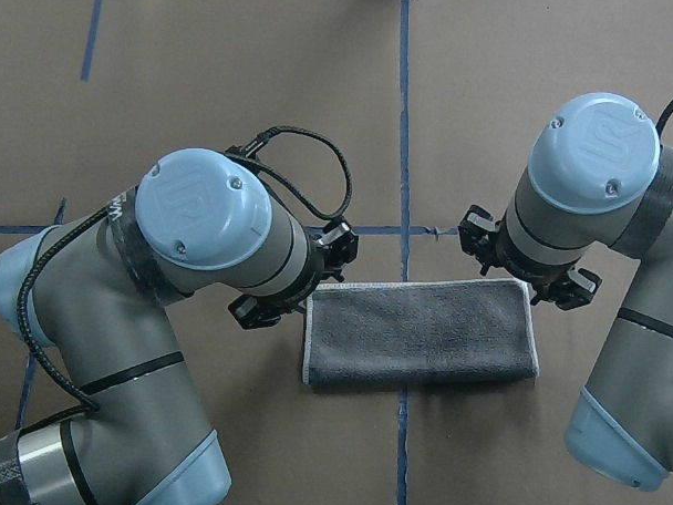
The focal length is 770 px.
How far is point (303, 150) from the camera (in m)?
0.932
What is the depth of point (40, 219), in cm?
89.6
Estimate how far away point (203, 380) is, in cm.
83.0
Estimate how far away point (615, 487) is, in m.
0.794
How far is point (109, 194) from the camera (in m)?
0.907
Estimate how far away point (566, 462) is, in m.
0.803
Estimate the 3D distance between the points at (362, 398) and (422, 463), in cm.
9.5
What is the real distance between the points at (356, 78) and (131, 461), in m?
0.620
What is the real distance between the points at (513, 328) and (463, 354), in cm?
6.5
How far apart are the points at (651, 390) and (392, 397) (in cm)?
36.6
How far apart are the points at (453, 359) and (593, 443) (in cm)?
31.9
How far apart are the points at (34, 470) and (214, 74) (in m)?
0.623
